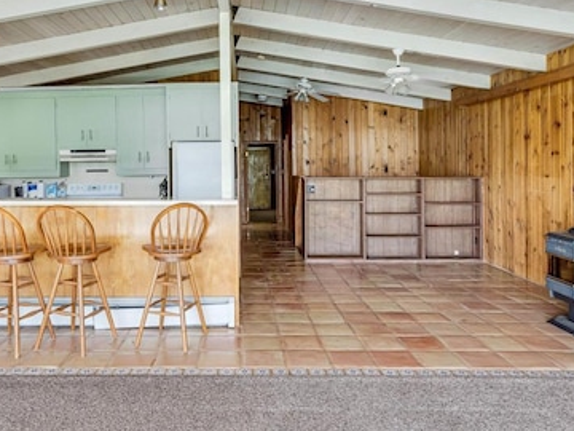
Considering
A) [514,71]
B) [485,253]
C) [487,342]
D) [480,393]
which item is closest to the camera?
[480,393]

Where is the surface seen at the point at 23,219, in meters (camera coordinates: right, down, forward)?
(-2.08, 0.03, 3.61)

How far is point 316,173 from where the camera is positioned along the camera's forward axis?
8.66 meters

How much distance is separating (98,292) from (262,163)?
8.89 metres

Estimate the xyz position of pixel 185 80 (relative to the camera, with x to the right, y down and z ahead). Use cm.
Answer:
(-172, -226, 786)

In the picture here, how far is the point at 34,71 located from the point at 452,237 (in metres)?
5.80

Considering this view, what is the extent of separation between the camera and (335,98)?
862 centimetres

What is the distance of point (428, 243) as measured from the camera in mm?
6559

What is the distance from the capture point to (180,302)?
129 inches

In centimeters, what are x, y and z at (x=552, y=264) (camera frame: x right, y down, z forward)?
(210, 37, 419)

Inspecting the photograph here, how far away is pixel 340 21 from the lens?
4.70 metres

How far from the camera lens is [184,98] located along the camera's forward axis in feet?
20.3

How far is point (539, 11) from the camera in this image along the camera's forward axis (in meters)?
3.74

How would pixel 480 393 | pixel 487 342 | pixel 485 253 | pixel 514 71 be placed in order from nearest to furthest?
pixel 480 393 → pixel 487 342 → pixel 514 71 → pixel 485 253

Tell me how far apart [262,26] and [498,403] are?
3.81m

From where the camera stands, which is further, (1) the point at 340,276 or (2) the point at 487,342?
(1) the point at 340,276

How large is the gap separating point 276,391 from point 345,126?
6.57 meters

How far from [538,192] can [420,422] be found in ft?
11.6

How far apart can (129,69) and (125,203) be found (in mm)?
3962

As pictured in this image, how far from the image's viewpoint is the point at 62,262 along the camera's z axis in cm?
308

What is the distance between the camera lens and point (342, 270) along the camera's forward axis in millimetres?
5947

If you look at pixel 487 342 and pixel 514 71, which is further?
pixel 514 71

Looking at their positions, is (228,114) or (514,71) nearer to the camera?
(228,114)
